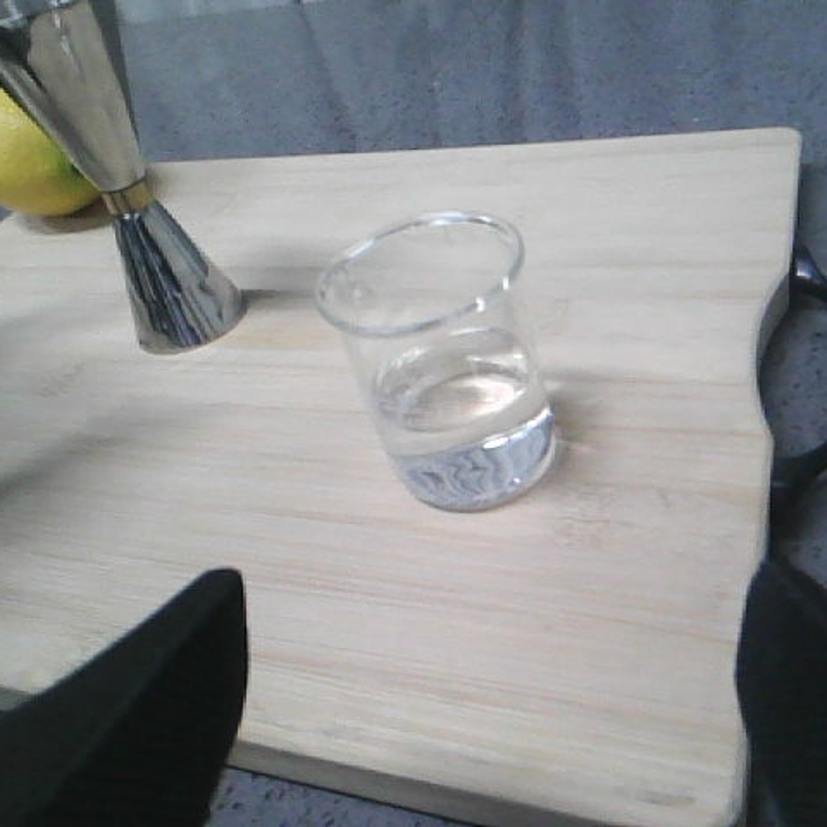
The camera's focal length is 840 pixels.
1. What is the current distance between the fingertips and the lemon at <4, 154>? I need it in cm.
35.3 cm.
